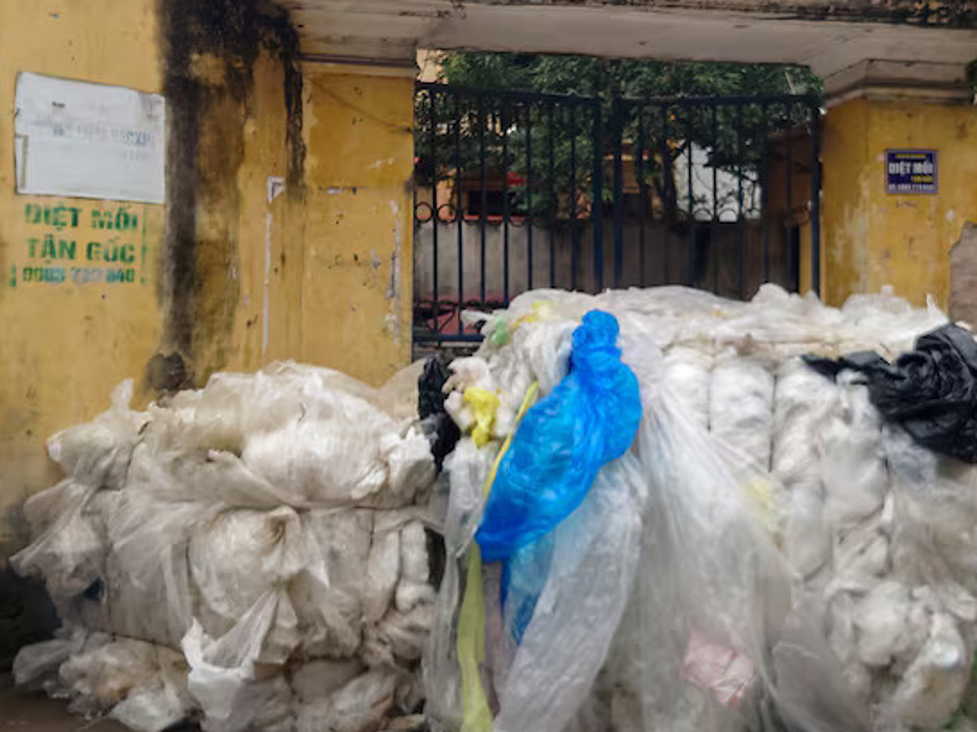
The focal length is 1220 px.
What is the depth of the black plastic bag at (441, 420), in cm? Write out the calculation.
Edges: (427, 357), (440, 469)
Real span ~ 37.1 cm
Span in pixels = sqrt((440 - 427)**2 + (469 - 357)**2) = 113 px
Depth = focal length * real span / span in pixels = 1220 * 37.1 / 113 = 400.5 cm
